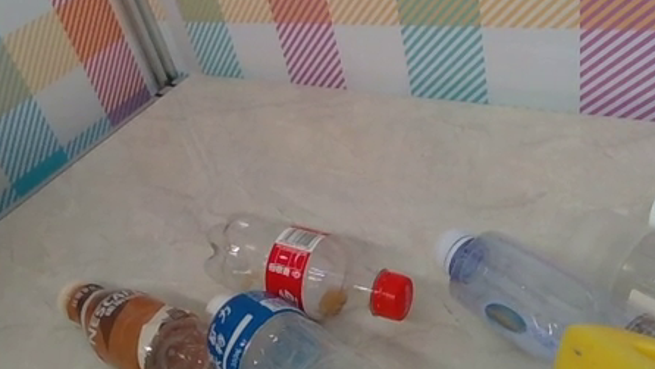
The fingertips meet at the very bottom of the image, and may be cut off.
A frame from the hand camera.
Tell me how far the end effector's fingertips are from the brown plastic bottle located at (140, 334). In m, please.
0.310 m
